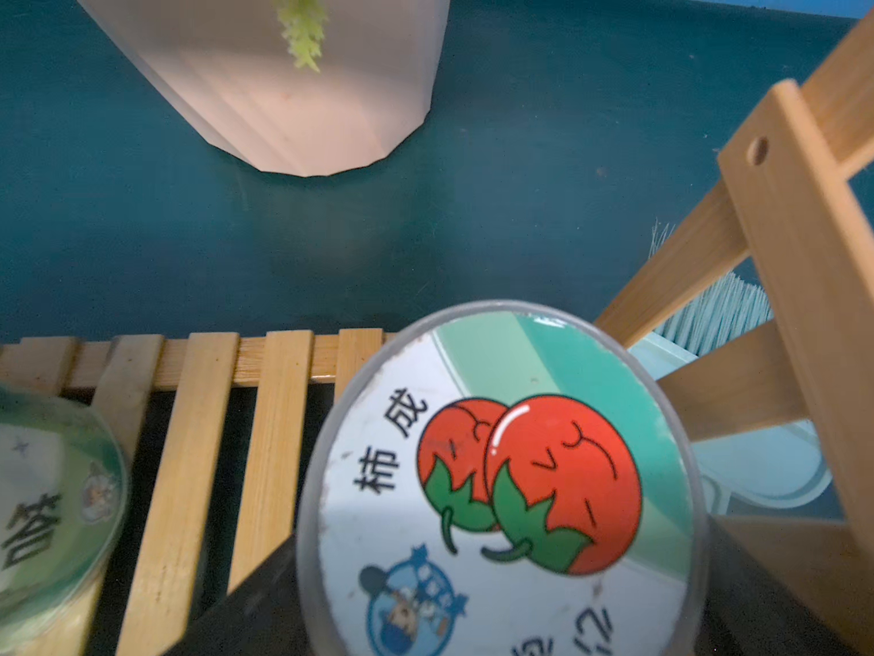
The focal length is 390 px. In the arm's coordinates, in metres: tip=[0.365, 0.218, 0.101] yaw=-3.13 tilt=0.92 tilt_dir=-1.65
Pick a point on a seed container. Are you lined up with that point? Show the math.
Seed container: at (501, 494)
Spot straight below the gripper: (494, 544)
Gap right in the image ≈ -0.002 m
Gap up in the image ≈ 0.009 m
Image right, in the arm's axes = (cos(yaw), sin(yaw)) = (cos(-3.13), sin(-3.13)) = (-1.000, -0.012)
Image up, in the arm's axes = (-sin(yaw), cos(yaw)) = (0.012, -1.000)
Move = gap right · image right + gap up · image up = -0.002 · (-1.000, -0.012) + 0.009 · (0.012, -1.000) = (0.002, -0.009) m
Target = tip + move = (0.365, 0.218) + (0.002, -0.009) = (0.367, 0.209) m
Length of the move = √(0.002² + (-0.009)²) = 0.009 m
Lined up (within 0.02 m)? 0.009 < 0.02, so yes
